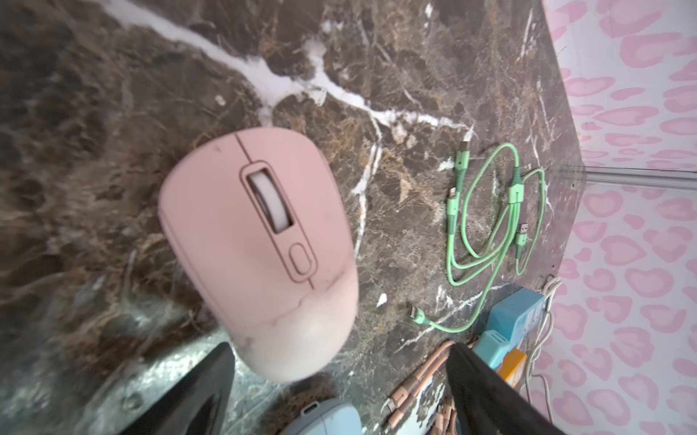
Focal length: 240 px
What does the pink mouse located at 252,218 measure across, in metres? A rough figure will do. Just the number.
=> 0.05
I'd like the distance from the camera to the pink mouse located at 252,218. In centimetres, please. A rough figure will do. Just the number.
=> 7
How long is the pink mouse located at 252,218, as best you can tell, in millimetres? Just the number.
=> 87
